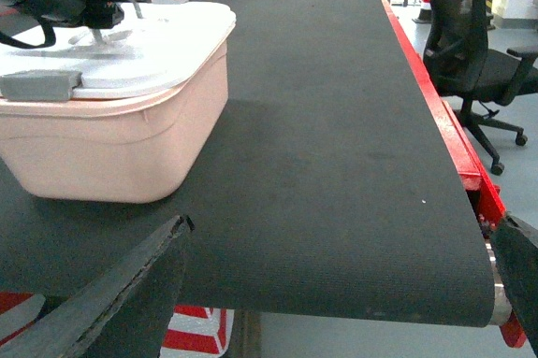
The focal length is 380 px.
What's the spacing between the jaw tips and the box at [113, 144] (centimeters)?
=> 32.8 centimetres.
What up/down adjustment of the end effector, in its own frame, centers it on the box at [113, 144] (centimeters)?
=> Down: 11.4 centimetres.
